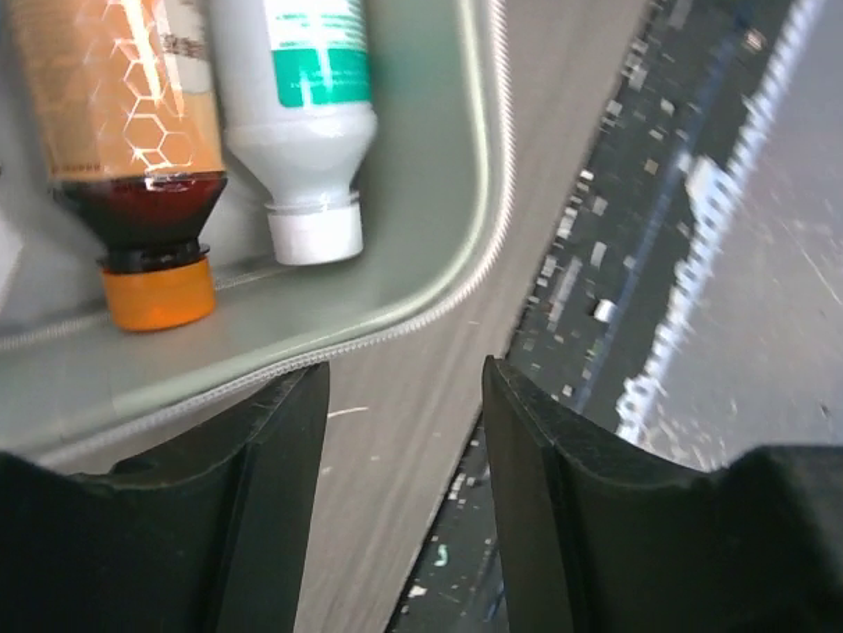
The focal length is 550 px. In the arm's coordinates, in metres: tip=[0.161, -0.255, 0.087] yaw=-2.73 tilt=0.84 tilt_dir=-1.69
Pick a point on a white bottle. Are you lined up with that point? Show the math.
White bottle: pixel (285, 21)
Going straight down, the gripper lands at: (309, 312)
Gap right in the picture ~ -0.023 m
Gap up in the picture ~ 0.089 m
Picture right, in the arm's axes = (cos(yaw), sin(yaw)) = (cos(-2.73), sin(-2.73)) = (-0.916, -0.400)
Picture up, in the arm's axes = (-sin(yaw), cos(yaw)) = (0.400, -0.916)
Move = gap right * picture right + gap up * picture up = -0.023 * (-0.916, -0.400) + 0.089 * (0.400, -0.916) = (0.057, -0.072) m
Goal = tip + move = (0.161, -0.255) + (0.057, -0.072) = (0.218, -0.327) m
Distance to move = sqrt(0.057**2 + (-0.072)**2) = 0.092 m
Lined up (within 0.02 m)? 0.092 >= 0.02, so no
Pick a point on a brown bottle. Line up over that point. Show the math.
Brown bottle: pixel (109, 35)
Going straight down, the gripper lands at: (309, 312)
Gap right in the picture ~ -0.064 m
Gap up in the picture ~ 0.080 m
Picture right, in the arm's axes = (cos(yaw), sin(yaw)) = (cos(-2.73), sin(-2.73)) = (-0.916, -0.400)
Picture up, in the arm's axes = (-sin(yaw), cos(yaw)) = (0.400, -0.916)
Move = gap right * picture right + gap up * picture up = -0.064 * (-0.916, -0.400) + 0.080 * (0.400, -0.916) = (0.091, -0.048) m
Goal = tip + move = (0.161, -0.255) + (0.091, -0.048) = (0.252, -0.303) m
Distance to move = sqrt(0.091**2 + (-0.048)**2) = 0.103 m
Lined up before the move (within 0.02 m)? 0.103 >= 0.02, so no
